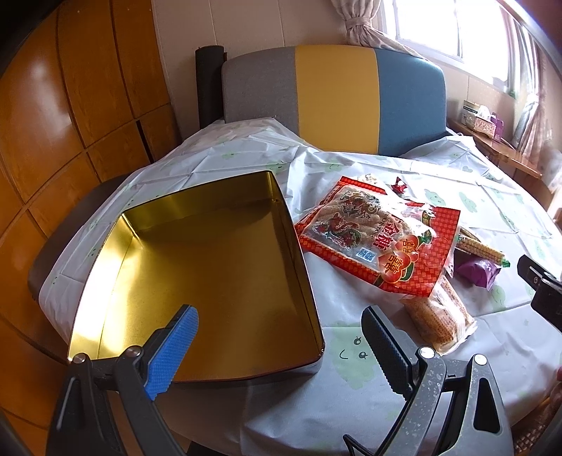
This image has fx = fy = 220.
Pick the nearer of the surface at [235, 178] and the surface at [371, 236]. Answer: the surface at [371, 236]
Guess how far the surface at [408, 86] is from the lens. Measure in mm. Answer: 640 mm
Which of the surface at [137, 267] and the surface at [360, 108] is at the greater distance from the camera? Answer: the surface at [360, 108]
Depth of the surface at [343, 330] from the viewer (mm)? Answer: 185 mm
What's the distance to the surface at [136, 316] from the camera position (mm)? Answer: 218 mm
